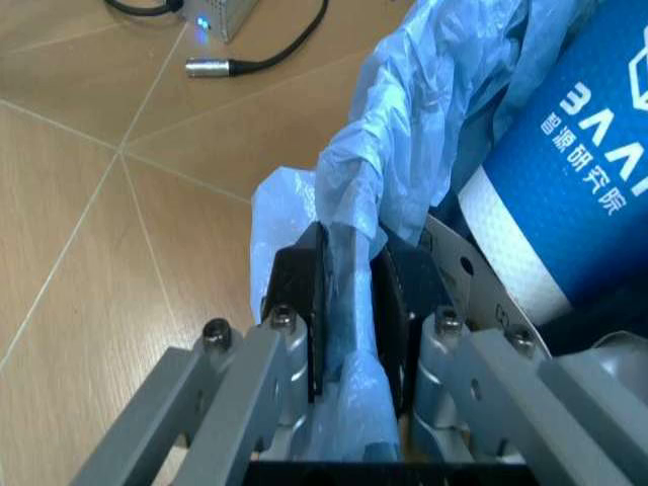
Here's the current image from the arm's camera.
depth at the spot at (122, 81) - 38.1 cm
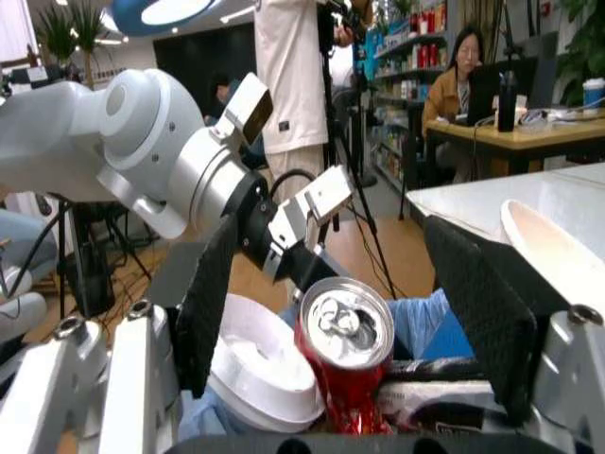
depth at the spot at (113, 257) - 266.5 cm
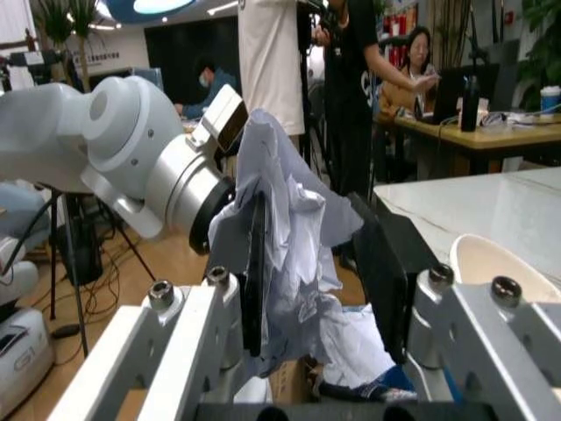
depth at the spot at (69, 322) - 167.8 cm
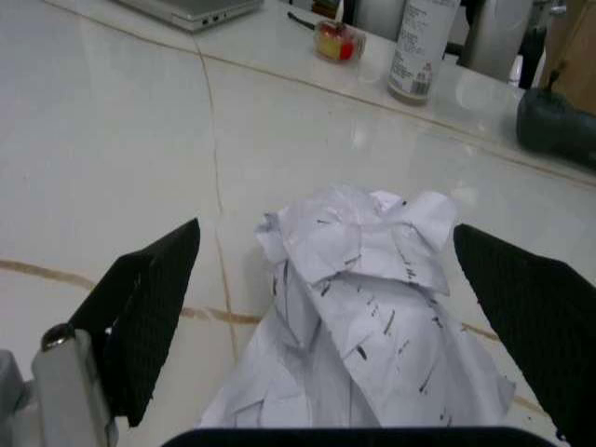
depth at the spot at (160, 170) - 22.7 cm
